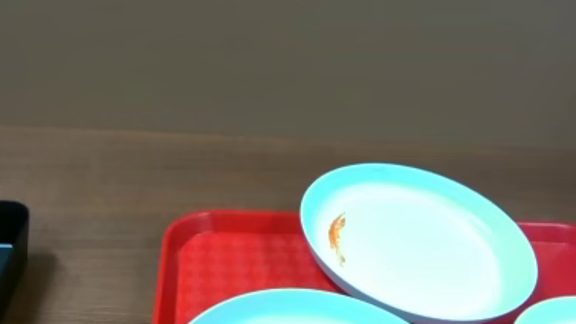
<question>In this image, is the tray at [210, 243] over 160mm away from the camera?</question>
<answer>Yes</answer>
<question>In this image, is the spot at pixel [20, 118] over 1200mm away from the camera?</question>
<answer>No</answer>
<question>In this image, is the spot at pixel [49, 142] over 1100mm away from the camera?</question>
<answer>No</answer>
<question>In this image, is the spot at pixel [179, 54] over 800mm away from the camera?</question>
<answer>No</answer>
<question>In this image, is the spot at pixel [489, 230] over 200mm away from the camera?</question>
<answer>Yes</answer>
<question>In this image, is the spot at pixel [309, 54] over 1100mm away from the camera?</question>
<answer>No</answer>
